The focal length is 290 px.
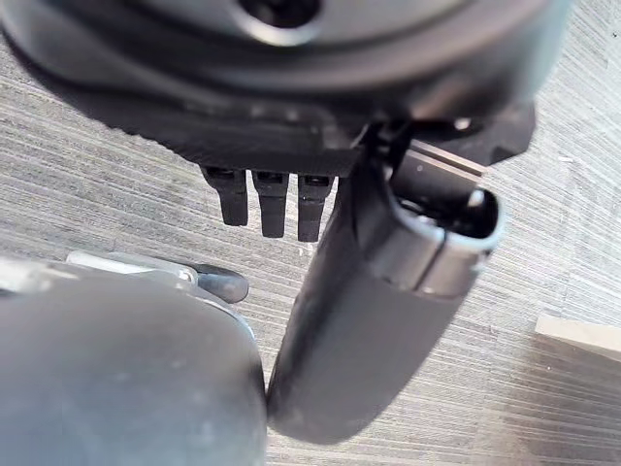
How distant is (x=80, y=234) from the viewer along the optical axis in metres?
0.529

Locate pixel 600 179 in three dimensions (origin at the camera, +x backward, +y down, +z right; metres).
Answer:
(-0.964, -0.220, 0.919)

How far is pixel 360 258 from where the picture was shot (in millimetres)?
66

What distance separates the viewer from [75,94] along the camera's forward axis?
0.052 meters

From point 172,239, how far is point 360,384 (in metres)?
0.572

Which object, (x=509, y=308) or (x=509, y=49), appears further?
(x=509, y=308)

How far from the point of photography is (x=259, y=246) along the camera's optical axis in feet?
2.039

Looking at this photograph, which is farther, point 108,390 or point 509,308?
point 509,308

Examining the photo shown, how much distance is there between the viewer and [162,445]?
0.306 feet

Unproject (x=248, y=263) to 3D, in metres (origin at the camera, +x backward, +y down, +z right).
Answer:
(-0.614, 0.038, -0.157)

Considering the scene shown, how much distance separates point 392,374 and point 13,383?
11.8cm

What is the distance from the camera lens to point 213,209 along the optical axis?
23.41 inches

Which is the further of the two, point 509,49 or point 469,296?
point 469,296

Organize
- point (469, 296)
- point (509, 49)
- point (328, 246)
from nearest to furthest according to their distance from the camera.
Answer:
point (509, 49) → point (328, 246) → point (469, 296)

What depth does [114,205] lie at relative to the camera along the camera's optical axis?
544 millimetres

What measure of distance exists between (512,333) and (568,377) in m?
0.270

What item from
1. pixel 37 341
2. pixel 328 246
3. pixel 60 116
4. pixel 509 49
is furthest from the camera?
pixel 60 116

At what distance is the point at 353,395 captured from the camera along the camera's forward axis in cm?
9.5

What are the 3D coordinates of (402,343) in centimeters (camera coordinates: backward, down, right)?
(-7.7, 2.6, 2.1)

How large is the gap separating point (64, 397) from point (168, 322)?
4.1 cm

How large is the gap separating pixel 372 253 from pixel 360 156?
2.3 cm

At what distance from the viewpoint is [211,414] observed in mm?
108

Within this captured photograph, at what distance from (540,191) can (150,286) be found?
3.412 ft
